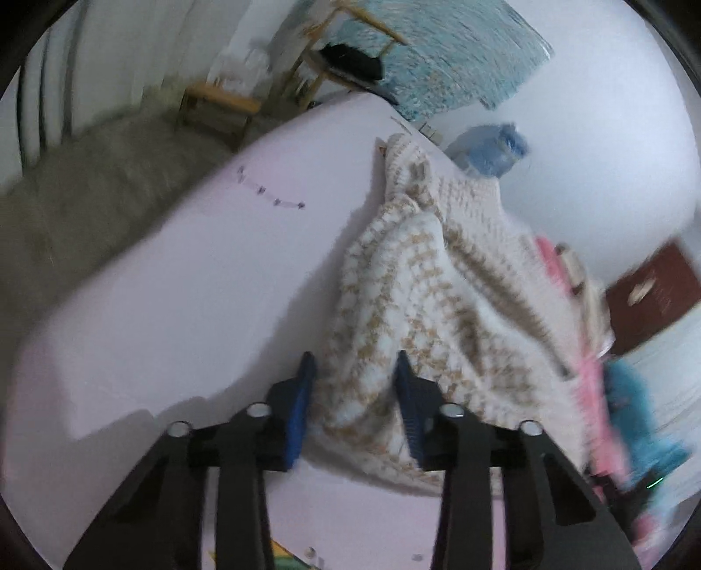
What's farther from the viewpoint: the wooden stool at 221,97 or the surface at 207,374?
Between the wooden stool at 221,97 and the surface at 207,374, the greater distance from the camera belongs to the wooden stool at 221,97.
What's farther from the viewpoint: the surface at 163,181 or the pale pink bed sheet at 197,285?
Between the surface at 163,181 and the pale pink bed sheet at 197,285, the greater distance from the camera belongs to the surface at 163,181.
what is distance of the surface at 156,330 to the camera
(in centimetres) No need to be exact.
From the lens, the surface at 156,330 is about 10 centimetres away.
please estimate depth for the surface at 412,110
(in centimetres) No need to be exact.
The distance from the camera to the surface at 412,110 is 136 centimetres.
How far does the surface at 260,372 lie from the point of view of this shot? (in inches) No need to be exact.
The camera sees the surface at 260,372 at a depth of 5 inches.
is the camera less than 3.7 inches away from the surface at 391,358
Nope
